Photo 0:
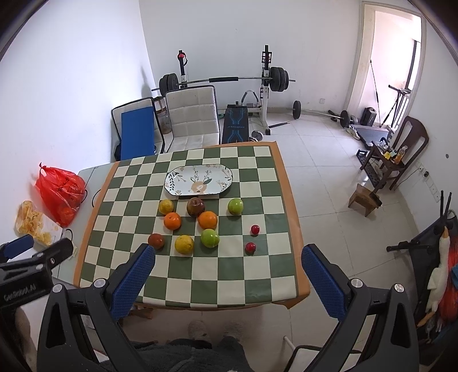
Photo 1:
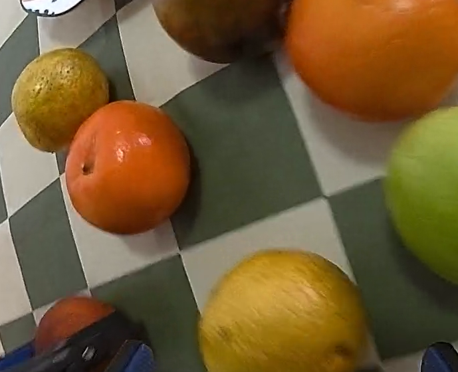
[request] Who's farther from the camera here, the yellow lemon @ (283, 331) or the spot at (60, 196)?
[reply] spot at (60, 196)
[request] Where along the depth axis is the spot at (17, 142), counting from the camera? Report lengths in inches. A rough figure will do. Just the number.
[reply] 11
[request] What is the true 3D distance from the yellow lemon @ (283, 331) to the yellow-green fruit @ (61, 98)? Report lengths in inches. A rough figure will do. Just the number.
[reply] 6
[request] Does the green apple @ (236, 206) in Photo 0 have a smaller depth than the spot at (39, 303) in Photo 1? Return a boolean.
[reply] false
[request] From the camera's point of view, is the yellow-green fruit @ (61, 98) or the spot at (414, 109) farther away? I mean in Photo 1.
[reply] yellow-green fruit @ (61, 98)
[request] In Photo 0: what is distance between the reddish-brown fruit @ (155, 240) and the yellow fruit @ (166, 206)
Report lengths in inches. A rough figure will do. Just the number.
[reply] 5
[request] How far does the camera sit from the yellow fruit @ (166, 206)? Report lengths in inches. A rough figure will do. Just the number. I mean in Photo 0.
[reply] 24
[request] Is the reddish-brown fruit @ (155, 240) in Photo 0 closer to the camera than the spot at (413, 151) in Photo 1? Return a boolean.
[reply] false
